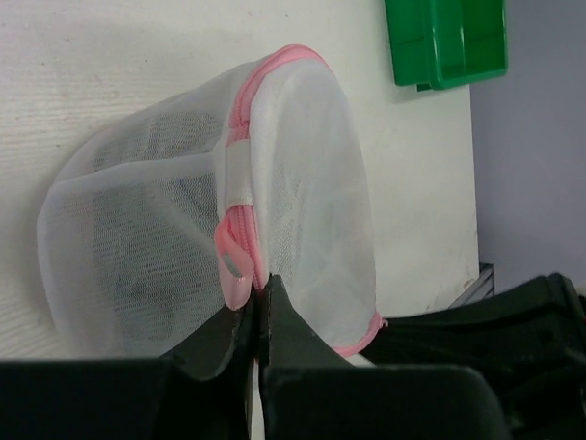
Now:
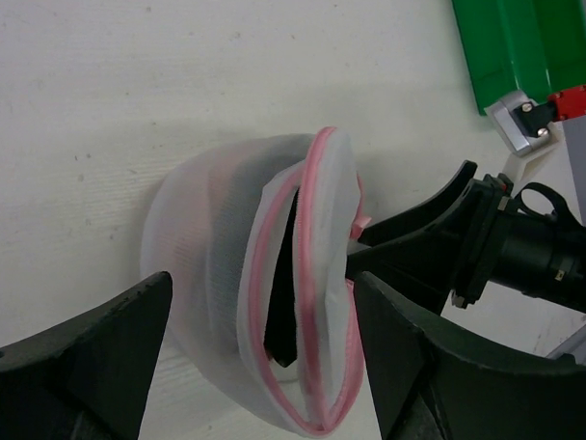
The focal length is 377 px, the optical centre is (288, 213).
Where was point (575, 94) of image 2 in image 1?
moved
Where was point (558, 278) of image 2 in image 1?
moved
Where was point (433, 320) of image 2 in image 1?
on the gripper
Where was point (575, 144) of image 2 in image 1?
[479, 118]
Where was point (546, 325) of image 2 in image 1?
[436, 296]
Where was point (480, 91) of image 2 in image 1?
[398, 57]
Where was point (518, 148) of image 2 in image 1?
moved
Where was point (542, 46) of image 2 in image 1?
[461, 13]
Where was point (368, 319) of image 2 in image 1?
on the gripper
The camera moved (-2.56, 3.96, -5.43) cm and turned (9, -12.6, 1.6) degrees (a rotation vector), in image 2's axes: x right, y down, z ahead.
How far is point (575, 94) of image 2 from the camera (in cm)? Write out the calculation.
Same point in image 1: it moved, so can't triangulate
Depth by eye ~ 22.9 cm
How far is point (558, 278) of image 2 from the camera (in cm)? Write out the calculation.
Same point in image 1: it moved, so can't triangulate
Depth by eye ~ 24.7 cm
